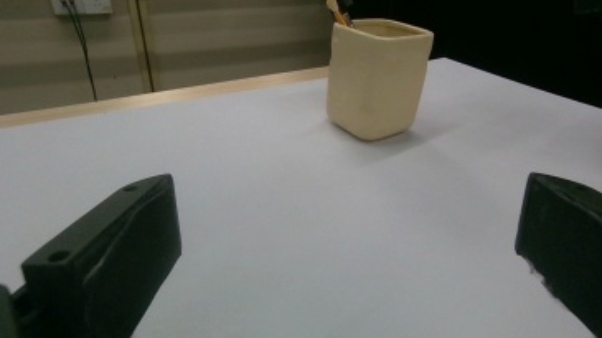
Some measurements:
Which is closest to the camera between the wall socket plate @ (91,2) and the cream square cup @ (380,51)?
cream square cup
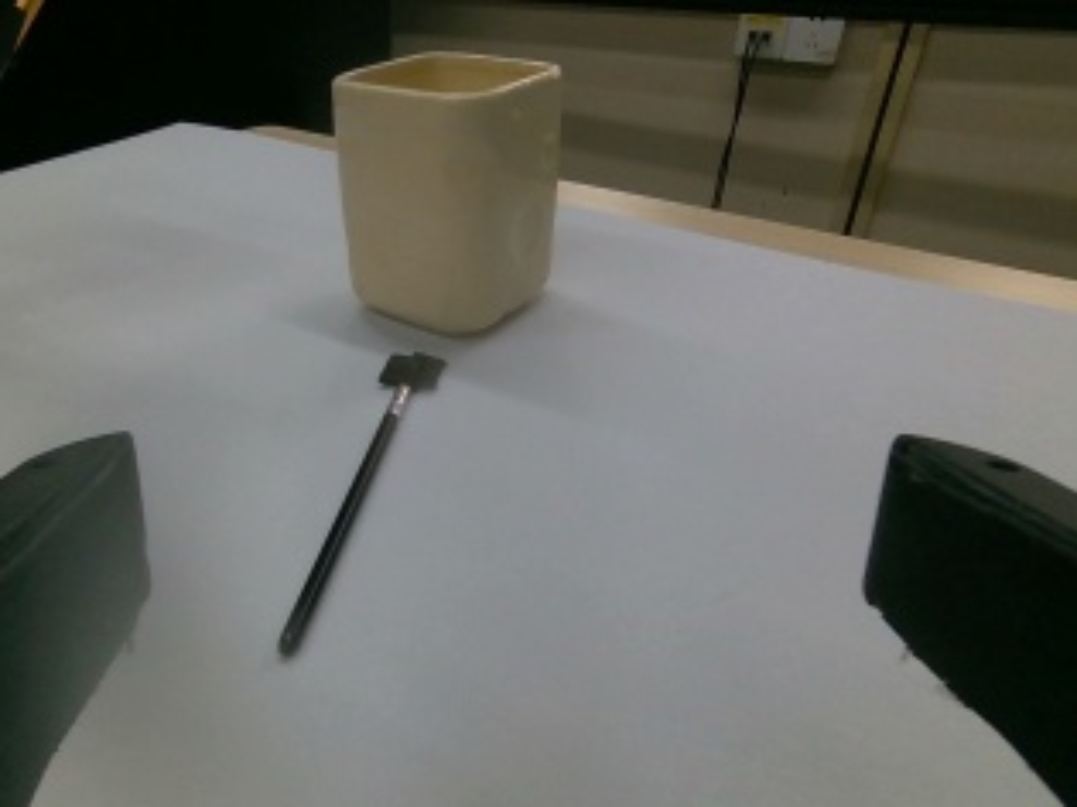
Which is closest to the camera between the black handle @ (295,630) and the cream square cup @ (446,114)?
black handle
